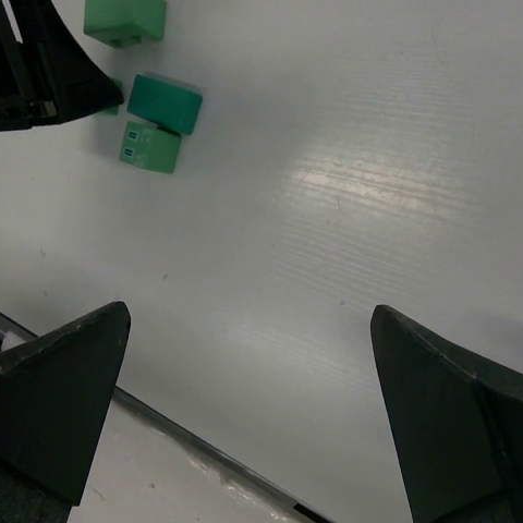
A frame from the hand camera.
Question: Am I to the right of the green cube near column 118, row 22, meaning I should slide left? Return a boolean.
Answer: true

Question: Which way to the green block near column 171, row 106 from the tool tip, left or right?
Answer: left

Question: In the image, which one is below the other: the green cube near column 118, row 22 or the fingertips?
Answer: the fingertips

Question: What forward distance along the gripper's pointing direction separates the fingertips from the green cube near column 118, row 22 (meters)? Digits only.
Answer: 0.253

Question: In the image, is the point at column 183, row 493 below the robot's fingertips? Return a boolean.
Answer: true

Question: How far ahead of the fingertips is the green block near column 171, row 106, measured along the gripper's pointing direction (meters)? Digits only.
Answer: 0.201

